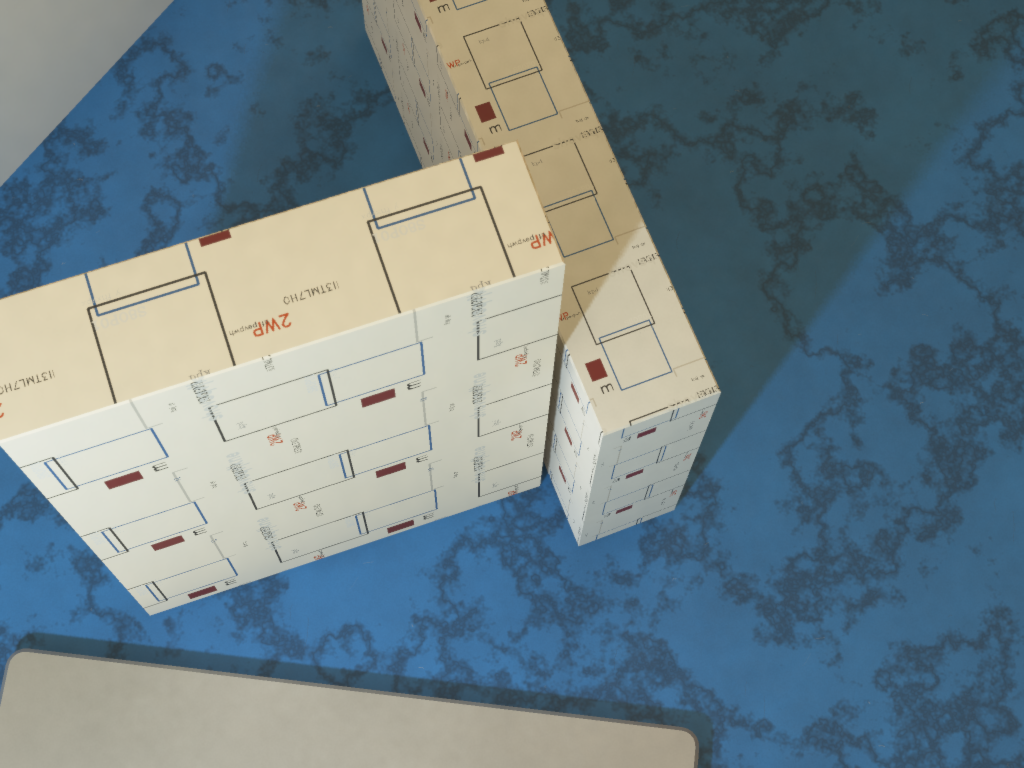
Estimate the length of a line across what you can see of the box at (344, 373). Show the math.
Real size: about 20.2 cm
Edge pixels: (24, 472), (559, 307)
Size in the image = sqrt((559 - 24)^2 + (472 - 307)^2) = 560 px
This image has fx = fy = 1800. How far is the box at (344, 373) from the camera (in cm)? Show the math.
Depth = focal length * real size / size in the image = 1800 * 20.2 / 560 = 64.9 cm
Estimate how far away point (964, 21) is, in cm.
99.3
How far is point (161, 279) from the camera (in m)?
0.623
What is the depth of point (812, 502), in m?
0.903
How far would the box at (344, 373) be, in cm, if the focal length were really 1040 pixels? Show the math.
Depth = focal length * real size / size in the image = 1040 * 20.2 / 560 = 37.5 cm
